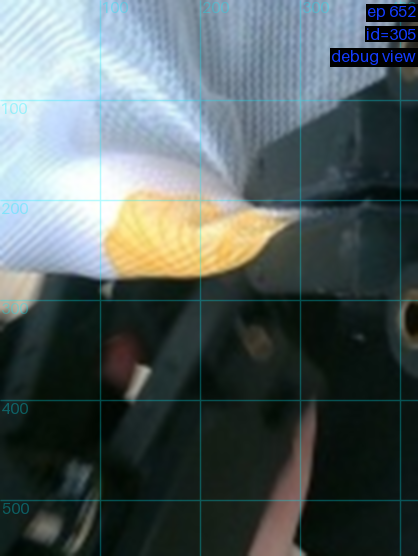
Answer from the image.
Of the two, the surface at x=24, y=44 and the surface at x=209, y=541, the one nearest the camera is the surface at x=209, y=541.
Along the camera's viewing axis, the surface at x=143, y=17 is 17.2 cm out.
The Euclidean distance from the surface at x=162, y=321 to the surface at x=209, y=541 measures 5.2 cm.
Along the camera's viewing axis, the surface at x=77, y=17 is 17.3 cm out.
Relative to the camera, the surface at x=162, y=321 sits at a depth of 16.9 cm.
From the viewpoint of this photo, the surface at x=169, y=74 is 16.7 cm away.
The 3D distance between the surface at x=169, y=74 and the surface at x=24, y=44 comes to 3.7 cm.
